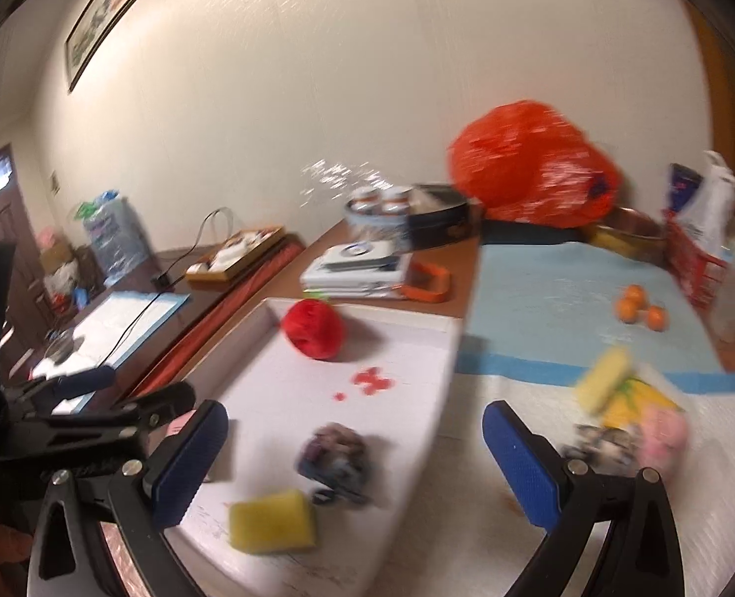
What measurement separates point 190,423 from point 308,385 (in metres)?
0.23

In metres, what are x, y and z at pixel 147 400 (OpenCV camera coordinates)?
(-0.104, 0.048, 0.111)

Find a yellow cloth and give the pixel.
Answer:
(640,402)

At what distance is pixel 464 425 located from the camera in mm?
240

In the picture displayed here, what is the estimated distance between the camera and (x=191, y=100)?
76.8 cm

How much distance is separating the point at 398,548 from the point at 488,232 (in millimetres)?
465

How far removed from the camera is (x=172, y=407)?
120mm

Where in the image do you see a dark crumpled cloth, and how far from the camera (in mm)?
(339, 461), 210 mm

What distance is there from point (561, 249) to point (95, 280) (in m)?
2.74

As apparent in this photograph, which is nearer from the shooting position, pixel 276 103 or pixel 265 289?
pixel 265 289

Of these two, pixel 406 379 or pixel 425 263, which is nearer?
pixel 406 379

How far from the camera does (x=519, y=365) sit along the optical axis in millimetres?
283

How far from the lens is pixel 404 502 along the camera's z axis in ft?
0.61

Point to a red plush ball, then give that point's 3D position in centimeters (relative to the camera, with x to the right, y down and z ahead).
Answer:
[314, 328], at (-5.5, 3.1, 31.3)

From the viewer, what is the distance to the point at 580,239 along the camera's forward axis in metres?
0.41

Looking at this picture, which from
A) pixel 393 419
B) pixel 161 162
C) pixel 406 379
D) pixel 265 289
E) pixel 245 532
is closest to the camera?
pixel 245 532

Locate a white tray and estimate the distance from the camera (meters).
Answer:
(388,317), 0.334 meters

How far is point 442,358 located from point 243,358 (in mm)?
241

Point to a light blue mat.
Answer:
[546,296]

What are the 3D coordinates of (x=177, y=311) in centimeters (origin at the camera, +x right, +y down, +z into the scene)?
(-47.1, 2.8, 65.2)

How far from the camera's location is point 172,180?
1008mm

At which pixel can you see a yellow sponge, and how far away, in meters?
(272,521), 0.160 meters

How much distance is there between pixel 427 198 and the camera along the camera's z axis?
0.57 meters
